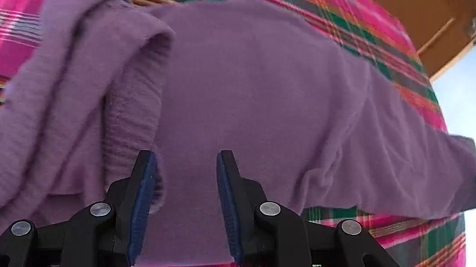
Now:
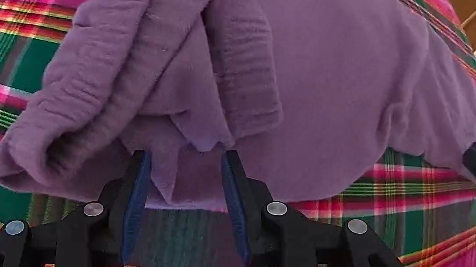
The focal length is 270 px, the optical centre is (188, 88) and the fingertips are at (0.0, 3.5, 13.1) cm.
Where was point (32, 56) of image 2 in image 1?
out of view
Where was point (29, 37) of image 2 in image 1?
out of view
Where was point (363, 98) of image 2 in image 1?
[278, 164]
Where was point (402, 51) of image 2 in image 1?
[332, 107]
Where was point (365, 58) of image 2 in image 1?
[287, 121]
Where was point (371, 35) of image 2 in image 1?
[298, 94]
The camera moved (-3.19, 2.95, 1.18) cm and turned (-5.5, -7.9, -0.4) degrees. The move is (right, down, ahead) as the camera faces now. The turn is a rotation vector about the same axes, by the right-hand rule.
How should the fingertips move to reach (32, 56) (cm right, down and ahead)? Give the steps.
In image 1: out of view, so can't triangulate
Depth by eye ≈ 14.8 cm
Right of the camera ≈ -9.9 cm
Down from the camera ≈ -2.0 cm
Offset = (right, down, depth) - fingertips = (-9.9, -2.0, 14.8) - (0.0, 3.5, 13.1) = (-9.9, -5.5, 1.7) cm
Between the fingers? no
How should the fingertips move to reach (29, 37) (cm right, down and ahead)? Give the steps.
In image 1: out of view, so can't triangulate
Depth by eye ≈ 15.3 cm
Right of the camera ≈ -10.5 cm
Down from the camera ≈ -3.4 cm
Offset = (right, down, depth) - fingertips = (-10.5, -3.4, 15.3) - (0.0, 3.5, 13.1) = (-10.5, -6.9, 2.2) cm
Between the fingers? no
